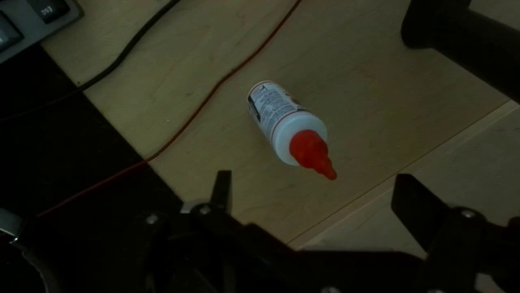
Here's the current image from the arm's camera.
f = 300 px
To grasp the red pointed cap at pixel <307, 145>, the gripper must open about 2.1 cm.
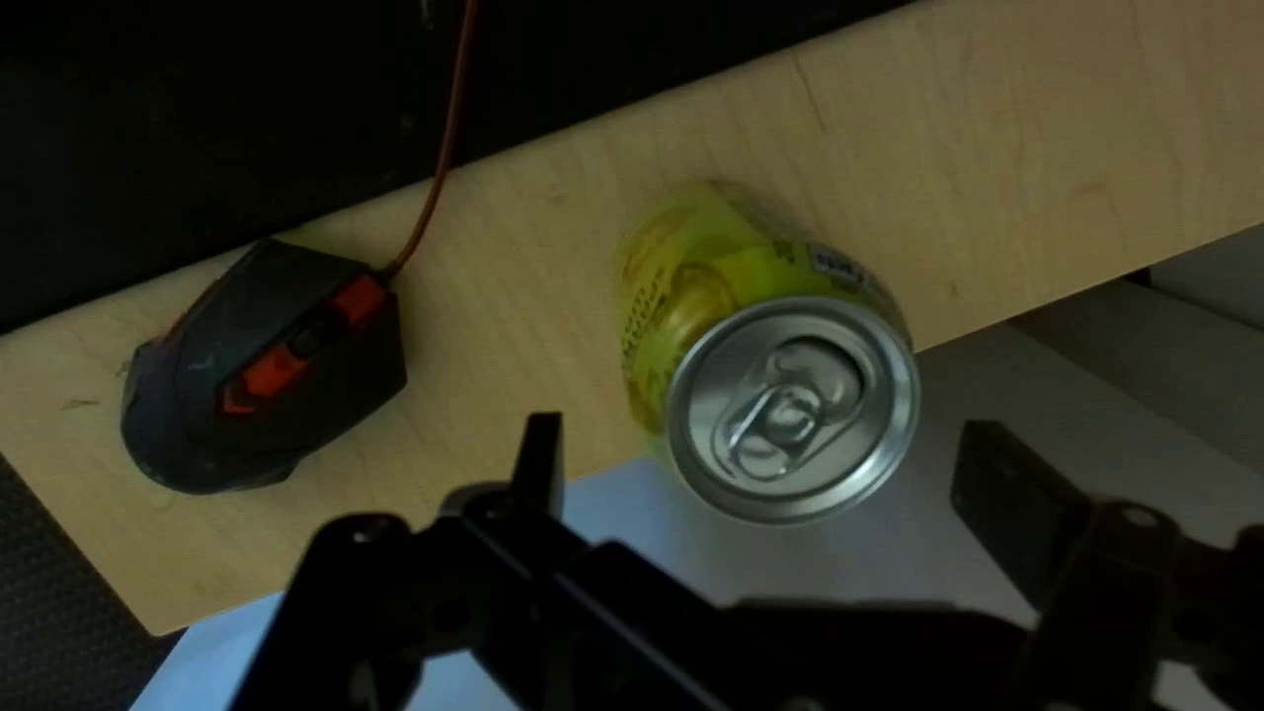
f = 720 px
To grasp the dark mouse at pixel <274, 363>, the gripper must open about 6.0 cm.
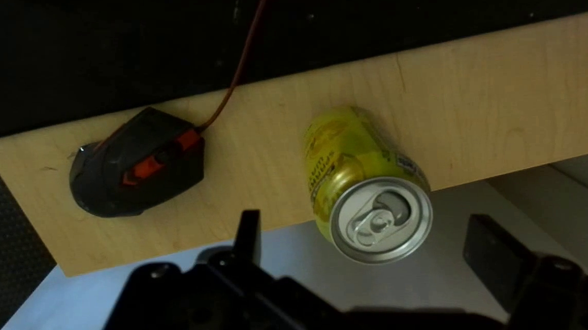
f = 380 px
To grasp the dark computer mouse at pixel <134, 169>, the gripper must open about 6.0 cm.
